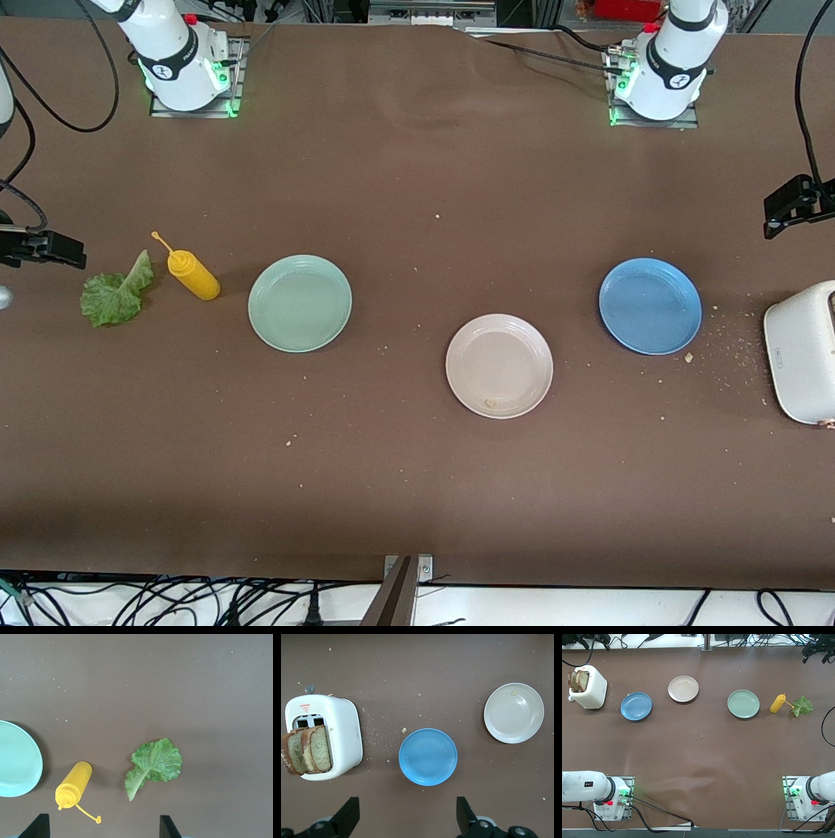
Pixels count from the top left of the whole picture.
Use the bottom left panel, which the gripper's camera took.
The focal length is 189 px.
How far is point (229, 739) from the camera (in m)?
0.450
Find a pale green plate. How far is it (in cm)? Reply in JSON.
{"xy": [1, 757], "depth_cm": 47.3}
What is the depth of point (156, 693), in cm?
42.4
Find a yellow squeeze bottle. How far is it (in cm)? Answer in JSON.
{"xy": [74, 790], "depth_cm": 34.0}
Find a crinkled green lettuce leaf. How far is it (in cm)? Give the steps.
Position in the image: (155, 764)
Endpoints: (125, 778), (179, 751)
Apparent size = sqrt((179 - 125)^2 + (778 - 751)^2) = 60 px
Real size ≈ 14.7 cm
Depth = focal length * real size / apparent size = 189 * 14.7 / 60 = 46.3 cm
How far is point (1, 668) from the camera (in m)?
0.416
